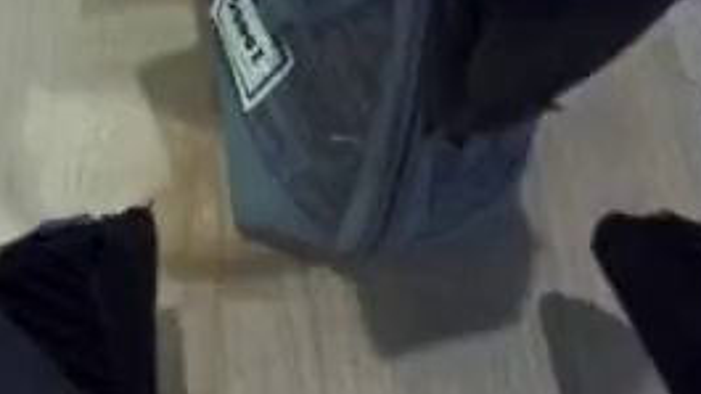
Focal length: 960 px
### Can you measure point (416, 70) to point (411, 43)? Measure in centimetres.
They're about 0.6 cm apart.

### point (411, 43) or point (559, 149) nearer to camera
point (411, 43)

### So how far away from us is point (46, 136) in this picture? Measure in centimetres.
28.9 cm, roughly.

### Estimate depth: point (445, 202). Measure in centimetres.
Depth: 24.3 cm.

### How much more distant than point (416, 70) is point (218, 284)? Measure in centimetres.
Depth difference is 5.3 cm.

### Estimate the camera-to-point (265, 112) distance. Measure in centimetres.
It's 24.7 cm away.

